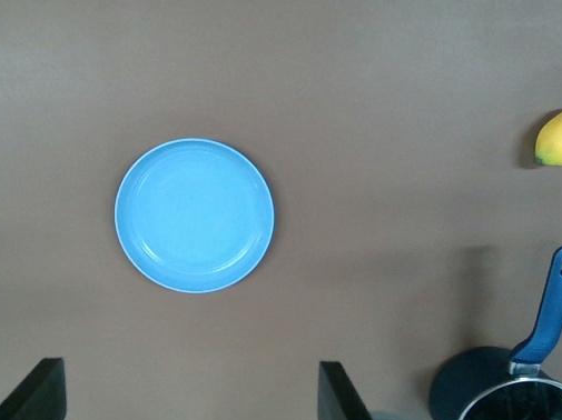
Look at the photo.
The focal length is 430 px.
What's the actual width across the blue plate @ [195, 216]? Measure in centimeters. 20.1 centimeters
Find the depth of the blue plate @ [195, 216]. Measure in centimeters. 55.7 centimeters
